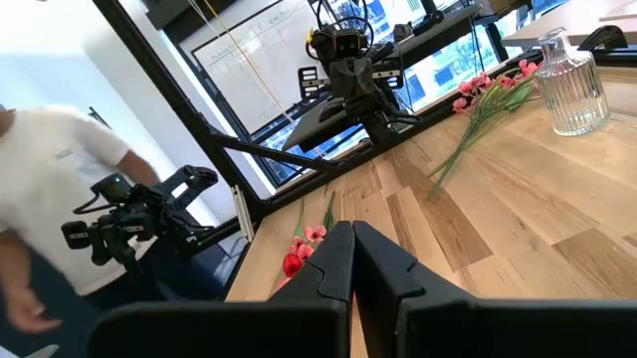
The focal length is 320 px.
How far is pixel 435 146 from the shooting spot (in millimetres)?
626

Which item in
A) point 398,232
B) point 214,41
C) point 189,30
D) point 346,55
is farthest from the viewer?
point 189,30

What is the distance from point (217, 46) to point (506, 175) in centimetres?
307.3

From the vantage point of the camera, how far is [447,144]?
60.1 cm

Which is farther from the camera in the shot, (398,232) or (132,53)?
(132,53)

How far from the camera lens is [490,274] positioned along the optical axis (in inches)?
11.91

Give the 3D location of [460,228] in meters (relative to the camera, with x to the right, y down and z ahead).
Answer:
(0.160, 0.059, 0.382)

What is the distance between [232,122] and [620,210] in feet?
10.551

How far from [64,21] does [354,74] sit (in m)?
3.955

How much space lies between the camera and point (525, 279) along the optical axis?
0.279m

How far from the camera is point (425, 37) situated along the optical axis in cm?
104.0

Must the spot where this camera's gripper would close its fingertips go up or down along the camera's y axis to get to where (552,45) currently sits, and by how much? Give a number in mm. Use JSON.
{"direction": "up", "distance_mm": 181}

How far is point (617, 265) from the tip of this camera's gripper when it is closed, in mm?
259

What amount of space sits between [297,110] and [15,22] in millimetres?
2480

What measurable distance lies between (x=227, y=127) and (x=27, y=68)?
66.01 inches

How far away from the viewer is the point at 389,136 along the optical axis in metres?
0.750

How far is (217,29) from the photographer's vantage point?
322.0cm

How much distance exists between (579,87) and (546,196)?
156mm

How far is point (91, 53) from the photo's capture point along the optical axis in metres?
3.260

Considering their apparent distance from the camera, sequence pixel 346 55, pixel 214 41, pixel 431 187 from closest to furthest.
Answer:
pixel 431 187 < pixel 346 55 < pixel 214 41

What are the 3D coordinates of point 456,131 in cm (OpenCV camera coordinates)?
(25.8, -9.2, 63.2)

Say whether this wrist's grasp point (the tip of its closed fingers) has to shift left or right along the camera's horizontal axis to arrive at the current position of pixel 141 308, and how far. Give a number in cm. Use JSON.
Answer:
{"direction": "left", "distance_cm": 3.1}

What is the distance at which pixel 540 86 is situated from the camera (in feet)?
1.364

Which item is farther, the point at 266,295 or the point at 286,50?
the point at 286,50

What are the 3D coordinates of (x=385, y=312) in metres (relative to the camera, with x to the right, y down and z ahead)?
(0.013, 0.028, 0.067)

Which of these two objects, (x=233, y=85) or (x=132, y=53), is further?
(x=233, y=85)

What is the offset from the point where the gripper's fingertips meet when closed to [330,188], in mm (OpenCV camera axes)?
(3, 3, 633)
